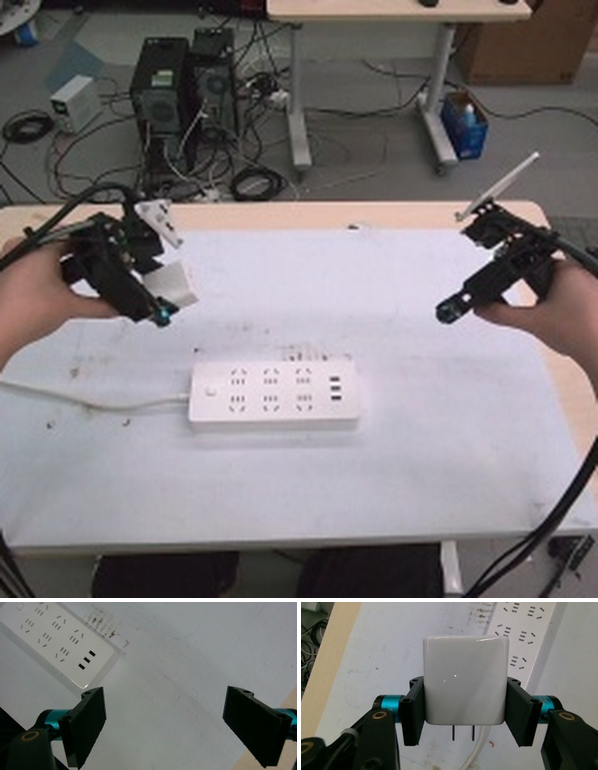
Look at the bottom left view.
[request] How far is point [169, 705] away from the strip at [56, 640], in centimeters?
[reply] 22.3 centimeters
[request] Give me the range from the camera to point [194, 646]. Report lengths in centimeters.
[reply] 27.1 centimeters
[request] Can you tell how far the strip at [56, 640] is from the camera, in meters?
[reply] 0.259 meters
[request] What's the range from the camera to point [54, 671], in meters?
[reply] 0.284 meters
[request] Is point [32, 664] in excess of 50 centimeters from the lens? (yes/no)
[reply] No
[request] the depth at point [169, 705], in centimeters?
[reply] 26.6 centimeters
